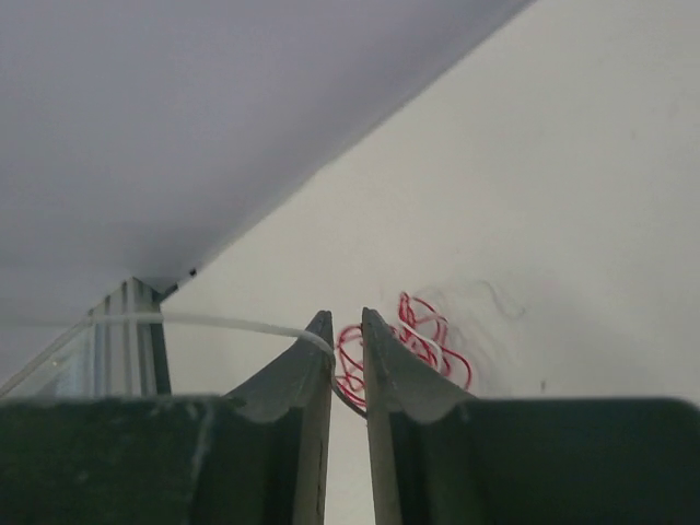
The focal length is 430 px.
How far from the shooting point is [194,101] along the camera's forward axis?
416 millimetres

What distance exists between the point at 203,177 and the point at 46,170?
0.14 m

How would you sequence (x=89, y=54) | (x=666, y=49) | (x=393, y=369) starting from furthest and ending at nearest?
(x=89, y=54) > (x=666, y=49) > (x=393, y=369)

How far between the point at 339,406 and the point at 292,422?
0.26 m

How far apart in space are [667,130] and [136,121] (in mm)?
439

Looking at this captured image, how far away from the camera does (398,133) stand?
0.41 meters

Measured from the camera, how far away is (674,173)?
26.5 centimetres

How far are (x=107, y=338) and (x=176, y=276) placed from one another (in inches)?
4.23

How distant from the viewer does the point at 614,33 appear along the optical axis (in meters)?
0.34

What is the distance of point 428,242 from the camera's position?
334 mm

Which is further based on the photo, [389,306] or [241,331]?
[241,331]

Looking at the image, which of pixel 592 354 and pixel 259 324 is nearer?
pixel 592 354

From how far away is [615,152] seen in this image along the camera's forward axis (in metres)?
0.29

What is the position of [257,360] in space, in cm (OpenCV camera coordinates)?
(-8.0, 7.9, 36.4)

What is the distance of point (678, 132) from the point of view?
275mm

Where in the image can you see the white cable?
(219, 321)

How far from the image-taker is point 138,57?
373 mm

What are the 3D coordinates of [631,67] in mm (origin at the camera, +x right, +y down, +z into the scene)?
(210, -151, 317)
